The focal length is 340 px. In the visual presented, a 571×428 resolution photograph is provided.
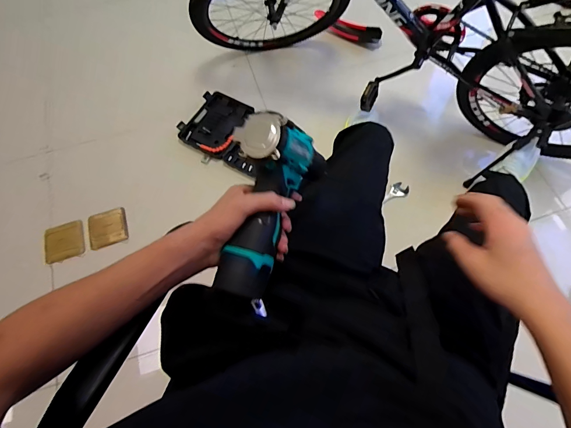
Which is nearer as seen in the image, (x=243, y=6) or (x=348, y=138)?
(x=348, y=138)

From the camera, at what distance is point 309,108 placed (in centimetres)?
138.8

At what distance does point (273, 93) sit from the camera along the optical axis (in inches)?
52.98

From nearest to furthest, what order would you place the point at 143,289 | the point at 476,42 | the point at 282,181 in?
the point at 143,289 < the point at 282,181 < the point at 476,42

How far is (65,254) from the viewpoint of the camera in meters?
1.033

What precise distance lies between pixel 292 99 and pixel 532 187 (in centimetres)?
94.7

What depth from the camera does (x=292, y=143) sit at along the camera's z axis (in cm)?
37.1

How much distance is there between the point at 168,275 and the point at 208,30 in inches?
43.59

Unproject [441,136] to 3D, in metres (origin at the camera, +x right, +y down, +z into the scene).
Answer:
(0.580, -0.290, 1.247)

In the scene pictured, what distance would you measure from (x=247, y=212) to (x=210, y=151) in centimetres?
89.5

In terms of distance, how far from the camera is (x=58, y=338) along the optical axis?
0.320 metres

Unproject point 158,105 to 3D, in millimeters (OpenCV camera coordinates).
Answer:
(-561, -483, 1506)

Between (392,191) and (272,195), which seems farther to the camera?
(392,191)

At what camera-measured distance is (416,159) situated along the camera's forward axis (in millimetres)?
1183

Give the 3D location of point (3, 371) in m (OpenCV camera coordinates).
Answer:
(-0.241, 0.134, 0.300)

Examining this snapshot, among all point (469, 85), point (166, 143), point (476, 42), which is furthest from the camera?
point (166, 143)

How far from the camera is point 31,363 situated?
312 mm

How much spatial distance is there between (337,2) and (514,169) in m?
0.797

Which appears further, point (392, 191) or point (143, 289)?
point (392, 191)

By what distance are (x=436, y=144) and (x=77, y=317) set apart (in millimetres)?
1226

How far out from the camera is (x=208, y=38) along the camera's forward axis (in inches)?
48.20

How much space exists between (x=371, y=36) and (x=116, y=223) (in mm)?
1185

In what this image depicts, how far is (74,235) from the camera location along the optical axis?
1.054m
